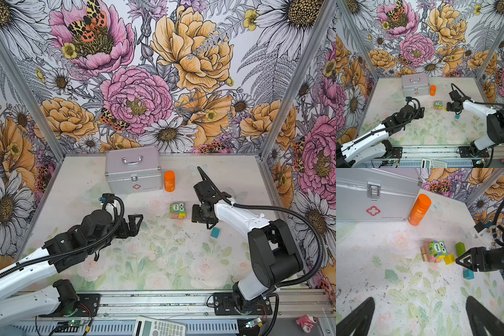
Where is the tower near <435, 251> left-right relative to the gripper fingers, and how far in cm? Round it. Reply in plain English.
Answer: About 5 centimetres right.
Along the gripper's pointing direction, how far is the fingertip plane from the tower near <435, 251> in cm? Round it. Reply in plain English.
Answer: Around 21 centimetres to go.
